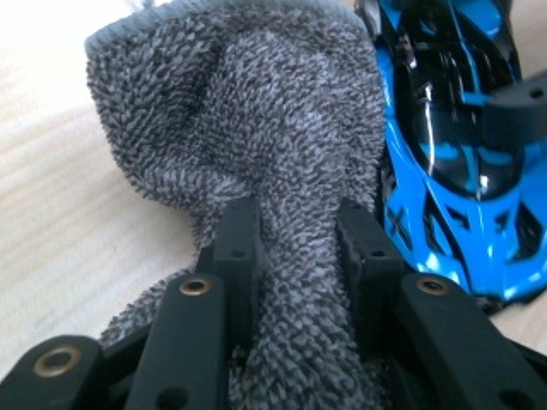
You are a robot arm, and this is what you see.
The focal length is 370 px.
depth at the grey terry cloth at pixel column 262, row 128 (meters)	0.089
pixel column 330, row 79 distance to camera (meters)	0.095
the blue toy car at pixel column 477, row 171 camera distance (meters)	0.124
